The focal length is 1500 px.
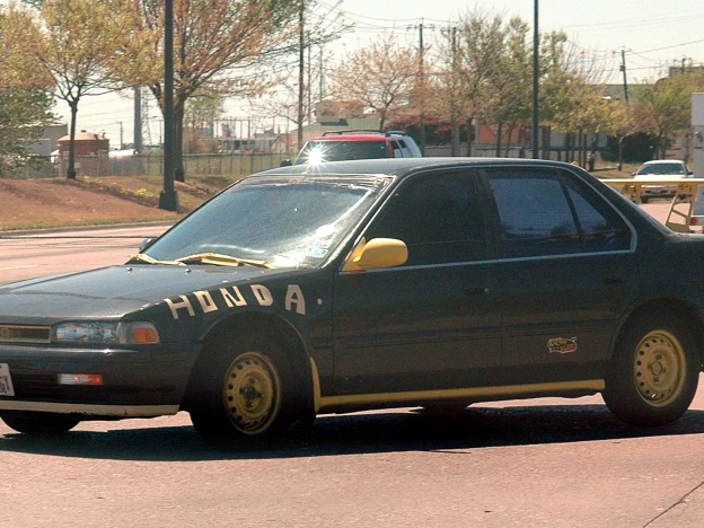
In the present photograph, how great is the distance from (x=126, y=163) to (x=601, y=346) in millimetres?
63003

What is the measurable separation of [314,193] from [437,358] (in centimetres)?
112

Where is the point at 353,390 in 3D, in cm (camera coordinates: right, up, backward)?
(1, -63, -750)

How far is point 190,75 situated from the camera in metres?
53.6

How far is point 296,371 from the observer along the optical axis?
737 centimetres

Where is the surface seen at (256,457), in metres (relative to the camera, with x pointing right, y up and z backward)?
(-0.45, -0.92, -7.10)

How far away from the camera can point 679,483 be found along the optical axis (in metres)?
6.65

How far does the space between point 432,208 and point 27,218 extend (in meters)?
32.4

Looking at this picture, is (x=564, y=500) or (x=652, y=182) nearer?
(x=564, y=500)

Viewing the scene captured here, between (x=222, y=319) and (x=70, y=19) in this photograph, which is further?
(x=70, y=19)

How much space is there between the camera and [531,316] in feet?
26.4

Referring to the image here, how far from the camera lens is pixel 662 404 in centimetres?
844

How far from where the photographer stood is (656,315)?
27.9 feet

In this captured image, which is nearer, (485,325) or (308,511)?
(308,511)

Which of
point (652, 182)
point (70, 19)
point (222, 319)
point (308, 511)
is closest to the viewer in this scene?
point (308, 511)

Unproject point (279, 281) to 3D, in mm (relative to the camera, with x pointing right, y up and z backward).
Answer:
(-355, -85, -7316)

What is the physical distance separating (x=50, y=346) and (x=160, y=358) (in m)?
0.54

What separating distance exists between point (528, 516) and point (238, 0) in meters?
49.6

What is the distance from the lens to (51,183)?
46.8m

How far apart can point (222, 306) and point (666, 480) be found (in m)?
2.19

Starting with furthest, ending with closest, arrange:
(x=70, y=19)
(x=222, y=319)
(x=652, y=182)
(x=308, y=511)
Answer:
1. (x=70, y=19)
2. (x=652, y=182)
3. (x=222, y=319)
4. (x=308, y=511)

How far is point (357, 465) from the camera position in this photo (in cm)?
701

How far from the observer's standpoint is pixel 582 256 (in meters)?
8.28
